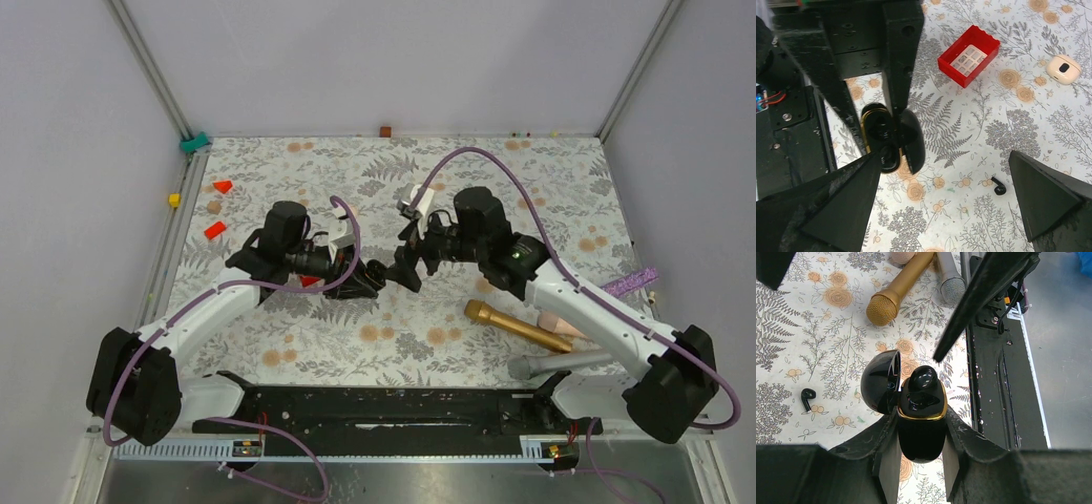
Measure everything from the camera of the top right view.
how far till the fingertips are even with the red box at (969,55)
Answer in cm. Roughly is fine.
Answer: 30 cm
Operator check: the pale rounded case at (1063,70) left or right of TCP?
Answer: right
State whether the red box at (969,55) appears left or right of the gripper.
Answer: right
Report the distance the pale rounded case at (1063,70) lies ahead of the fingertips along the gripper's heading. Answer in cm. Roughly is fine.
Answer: 24 cm
